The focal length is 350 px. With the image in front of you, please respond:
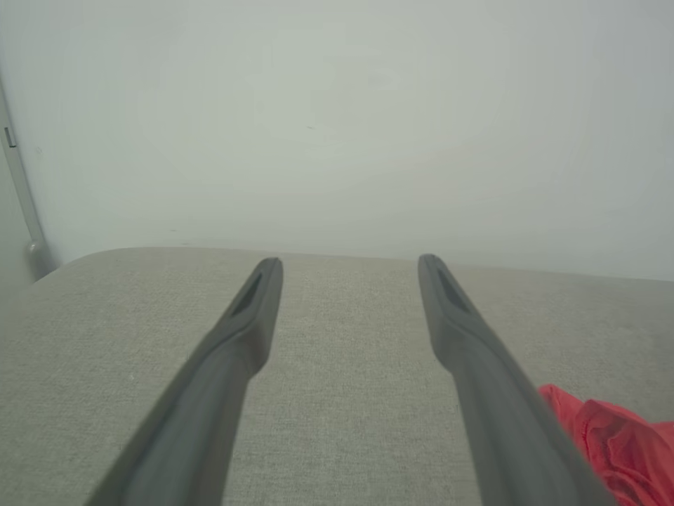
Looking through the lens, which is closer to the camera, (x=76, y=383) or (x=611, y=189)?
(x=76, y=383)

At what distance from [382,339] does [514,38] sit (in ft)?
1.823

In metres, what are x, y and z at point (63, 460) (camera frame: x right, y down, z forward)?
(-0.177, 0.135, 0.234)

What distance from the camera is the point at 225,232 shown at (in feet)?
2.419

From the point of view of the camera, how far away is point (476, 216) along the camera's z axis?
2.266ft

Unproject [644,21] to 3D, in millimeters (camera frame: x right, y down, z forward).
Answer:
(532, -402, 516)

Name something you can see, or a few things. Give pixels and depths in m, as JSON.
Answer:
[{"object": "garment", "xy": [663, 449], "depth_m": 0.179}]

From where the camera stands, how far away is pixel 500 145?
2.045 ft

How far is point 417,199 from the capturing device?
0.679 metres

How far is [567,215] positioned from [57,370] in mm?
832

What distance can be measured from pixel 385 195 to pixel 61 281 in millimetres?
513

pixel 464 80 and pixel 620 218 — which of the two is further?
pixel 620 218

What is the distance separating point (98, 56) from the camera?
590 millimetres

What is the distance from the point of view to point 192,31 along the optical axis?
566 millimetres

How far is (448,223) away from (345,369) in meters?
0.481

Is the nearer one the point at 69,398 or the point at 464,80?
the point at 69,398

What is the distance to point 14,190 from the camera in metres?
0.682

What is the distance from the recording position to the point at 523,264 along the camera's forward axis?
0.738 m
